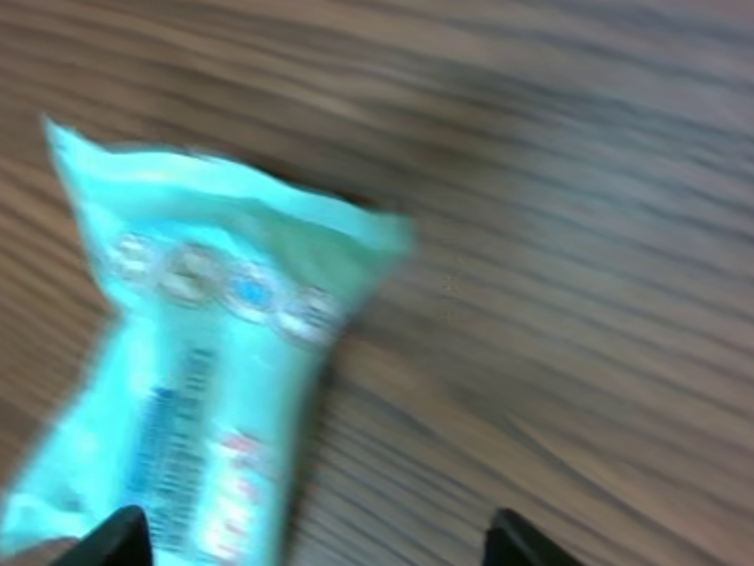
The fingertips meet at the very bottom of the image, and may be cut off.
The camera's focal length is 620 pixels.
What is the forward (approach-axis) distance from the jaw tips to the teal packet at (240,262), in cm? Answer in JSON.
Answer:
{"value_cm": 5.9}
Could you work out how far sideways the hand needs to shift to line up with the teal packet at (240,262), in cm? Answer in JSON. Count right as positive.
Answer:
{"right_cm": -1.7}
